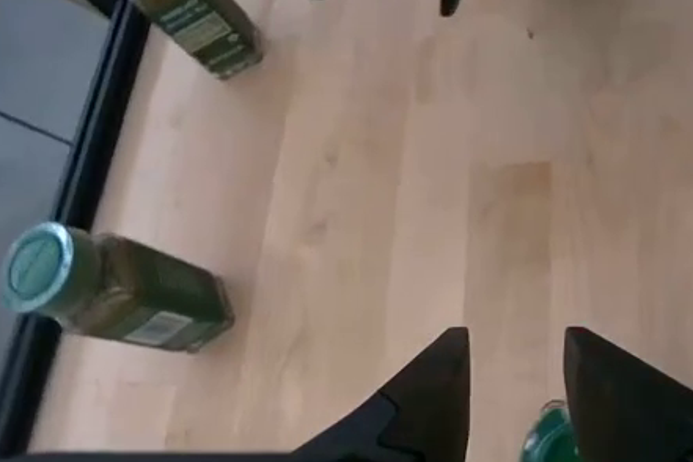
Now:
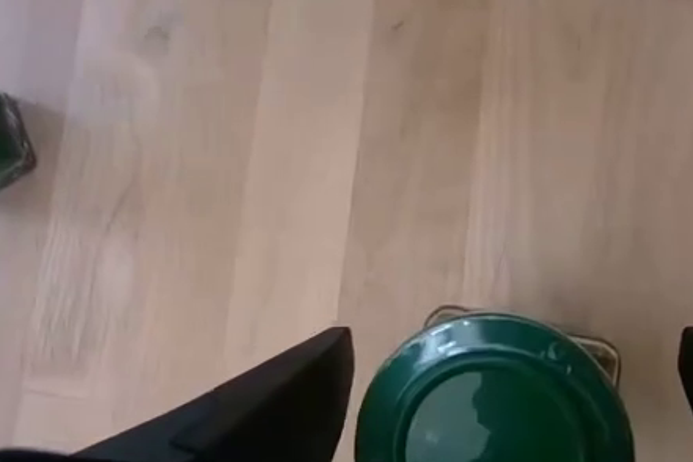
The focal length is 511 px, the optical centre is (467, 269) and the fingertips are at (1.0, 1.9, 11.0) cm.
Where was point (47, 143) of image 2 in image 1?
[242, 307]
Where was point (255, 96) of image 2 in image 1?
[388, 266]
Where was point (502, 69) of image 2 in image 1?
[562, 235]
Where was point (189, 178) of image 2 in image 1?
[342, 326]
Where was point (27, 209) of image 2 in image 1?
[227, 354]
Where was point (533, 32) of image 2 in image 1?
[582, 208]
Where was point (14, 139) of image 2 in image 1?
[223, 305]
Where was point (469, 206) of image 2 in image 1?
[549, 333]
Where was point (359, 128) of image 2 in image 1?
[463, 283]
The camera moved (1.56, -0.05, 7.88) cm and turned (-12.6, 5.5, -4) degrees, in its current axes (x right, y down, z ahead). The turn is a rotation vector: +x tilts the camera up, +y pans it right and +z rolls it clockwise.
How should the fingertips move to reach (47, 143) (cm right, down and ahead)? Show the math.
Same point in image 1: (242, 307)
Lens distortion: small
Without the rotation = (242, 307) rotated by (12.6, -5.5, 4) degrees = (179, 174)
Disparity in x = 179 - 47 = 132 px
Pixels from centre = 179 - 467 = -288 px
Depth = (focal length · move right - pixels from centre · move ahead) / disparity = (511 · 1.56 - (-288) · 7.88) / 132 = (797.16 - (-2269.44)) / 132 = 3066.6 / 132 = 23.2 cm
Right of the camera ≈ -19.3 cm
Down from the camera ≈ -5.8 cm
Offset = (right, down, depth) - fingertips = (-19.3, -5.8, 23.2) - (1.0, 1.9, 11.0) = (-20.3, -7.7, 12.2) cm
Between the fingers? no
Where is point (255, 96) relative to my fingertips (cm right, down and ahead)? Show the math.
Same point in image 1: (388, 266)
Lens distortion: small
Without the rotation = (388, 266) rotated by (12.6, -5.5, 4) degrees = (338, 143)
Disparity in x = 338 - 255 = 83 px
Pixels from centre = 338 - 467 = -129 px
Depth = (focal length · move right - pixels from centre · move ahead) / disparity = (511 · 1.56 - (-129) · 7.88) / 83 = (797.16 - (-1016.52)) / 83 = 1813.68 / 83 = 21.9 cm
Right of the camera = (x - centre x) · depth / focal length = (255 - 467) · 21.9 / 511 = -9.1 cm
Down from the camera = (y - centre y) · depth / focal length = (96 - 269) · 21.9 / 511 = -7.4 cm
Offset = (right, down, depth) - fingertips = (-9.1, -7.4, 21.9) - (1.0, 1.9, 11.0) = (-10.1, -9.3, 10.9) cm
Between the fingers? no
